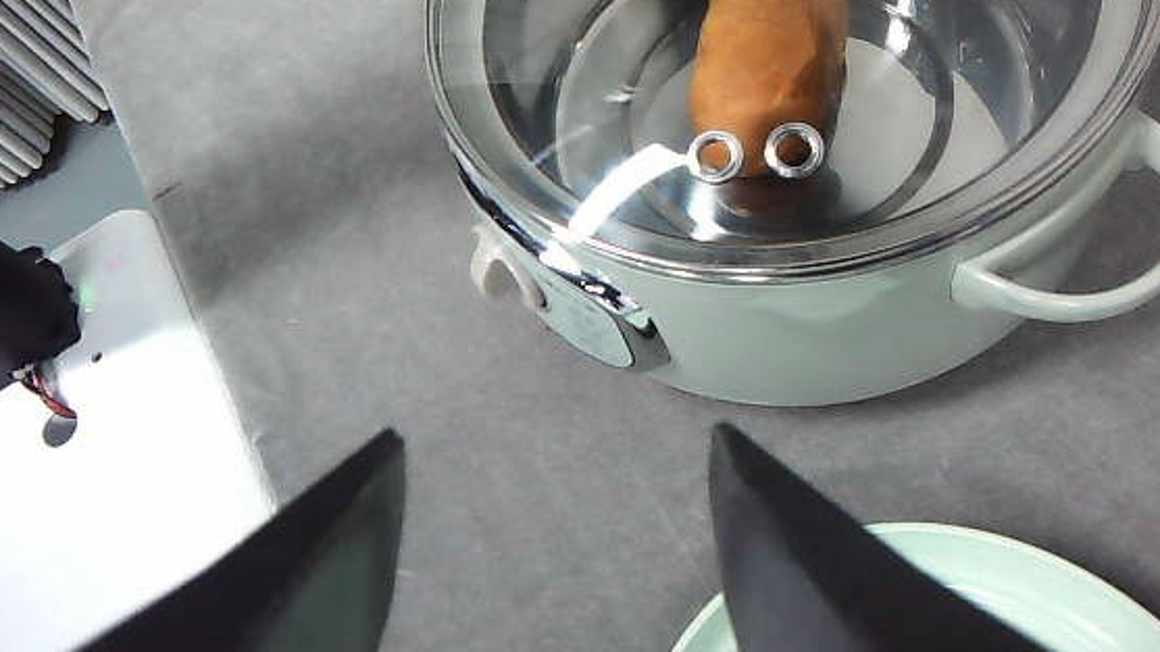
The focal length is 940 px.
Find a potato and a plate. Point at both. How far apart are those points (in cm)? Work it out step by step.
Potato: pixel (769, 69), depth: about 33.7 cm
Plate: pixel (1046, 598), depth: about 31.6 cm
Offset in the image plane: about 20.1 cm
Depth offset = 33.7 - 31.6 = 2.1 cm
Distance = sqrt(offset in the image plane^2 + depth offset^2) = sqrt(20.1^2 + 2.1^2) = 20.2 cm
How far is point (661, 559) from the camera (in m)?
0.369
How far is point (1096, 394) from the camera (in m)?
0.355
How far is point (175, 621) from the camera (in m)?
0.078
